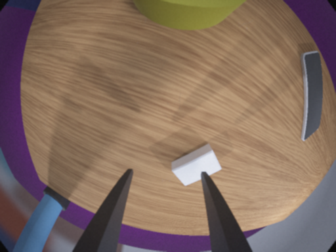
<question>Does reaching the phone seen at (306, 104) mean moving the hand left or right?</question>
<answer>The phone seen at (306, 104)? right.</answer>
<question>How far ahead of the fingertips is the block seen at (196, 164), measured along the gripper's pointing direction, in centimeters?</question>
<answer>It's 1.9cm.</answer>
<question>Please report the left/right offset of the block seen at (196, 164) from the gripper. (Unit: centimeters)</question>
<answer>3.1cm to the right, roughly.</answer>
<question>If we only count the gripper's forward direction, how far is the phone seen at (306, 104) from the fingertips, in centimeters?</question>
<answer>3.1cm.</answer>
